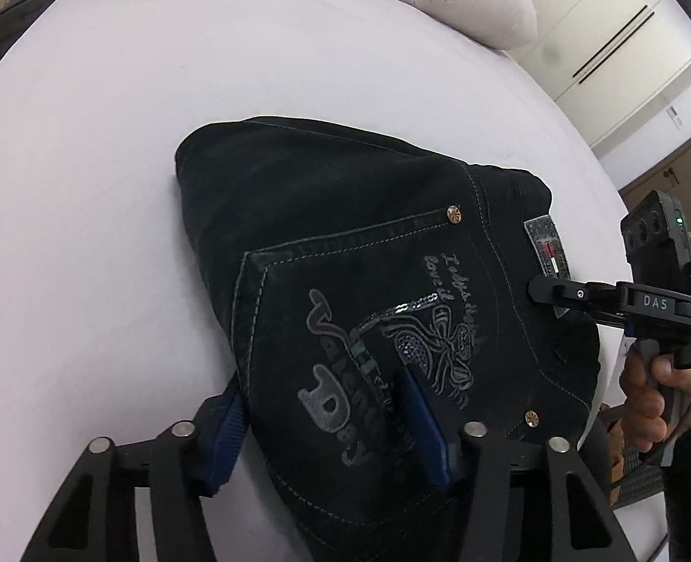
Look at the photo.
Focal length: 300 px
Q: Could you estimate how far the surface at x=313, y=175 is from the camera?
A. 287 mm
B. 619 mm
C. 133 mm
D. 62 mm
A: C
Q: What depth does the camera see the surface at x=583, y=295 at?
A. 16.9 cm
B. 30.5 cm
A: A
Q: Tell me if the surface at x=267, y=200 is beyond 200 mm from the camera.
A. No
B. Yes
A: A
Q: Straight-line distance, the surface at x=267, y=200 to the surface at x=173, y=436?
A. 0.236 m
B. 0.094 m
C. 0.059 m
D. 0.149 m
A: B
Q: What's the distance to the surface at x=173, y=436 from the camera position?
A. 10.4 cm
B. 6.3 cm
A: B
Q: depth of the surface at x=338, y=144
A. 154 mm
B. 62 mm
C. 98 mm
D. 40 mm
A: A
